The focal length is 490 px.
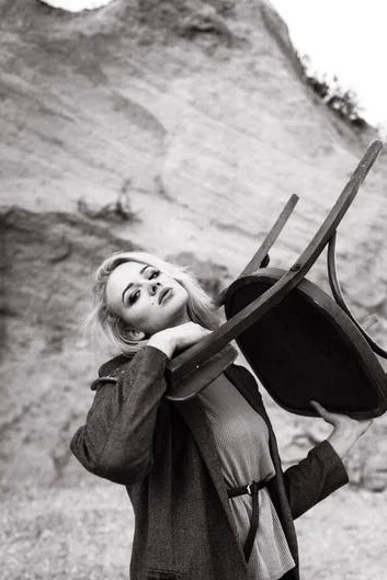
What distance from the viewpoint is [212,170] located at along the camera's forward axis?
496cm

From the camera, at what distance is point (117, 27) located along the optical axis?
537 centimetres

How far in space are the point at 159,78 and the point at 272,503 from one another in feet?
16.1

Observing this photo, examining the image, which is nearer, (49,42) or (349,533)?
(349,533)

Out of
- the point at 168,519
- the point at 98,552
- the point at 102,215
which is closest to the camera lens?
the point at 168,519

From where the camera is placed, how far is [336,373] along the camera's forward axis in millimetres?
1466

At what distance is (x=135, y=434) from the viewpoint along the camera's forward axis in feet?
3.60

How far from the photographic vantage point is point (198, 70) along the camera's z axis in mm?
5441

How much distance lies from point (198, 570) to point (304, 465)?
0.52 metres

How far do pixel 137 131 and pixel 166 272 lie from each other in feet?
12.9

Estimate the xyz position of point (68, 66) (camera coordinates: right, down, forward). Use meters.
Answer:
(-1.28, -2.30, 5.13)

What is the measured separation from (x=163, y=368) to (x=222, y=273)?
333 cm

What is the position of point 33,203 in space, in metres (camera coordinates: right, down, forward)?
(-1.43, -0.77, 4.43)

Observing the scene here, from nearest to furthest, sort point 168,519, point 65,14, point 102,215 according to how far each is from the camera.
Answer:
1. point 168,519
2. point 102,215
3. point 65,14

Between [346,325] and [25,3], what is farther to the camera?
[25,3]

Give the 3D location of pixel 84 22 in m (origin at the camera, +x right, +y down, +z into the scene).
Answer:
(-1.16, -2.86, 5.35)

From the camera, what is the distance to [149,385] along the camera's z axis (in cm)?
113

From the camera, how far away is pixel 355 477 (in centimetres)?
400

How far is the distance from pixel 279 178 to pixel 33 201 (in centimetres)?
240

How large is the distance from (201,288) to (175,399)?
599mm

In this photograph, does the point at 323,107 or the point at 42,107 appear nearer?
the point at 42,107

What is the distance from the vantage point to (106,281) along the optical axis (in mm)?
1541

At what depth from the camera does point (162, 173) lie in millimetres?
4891
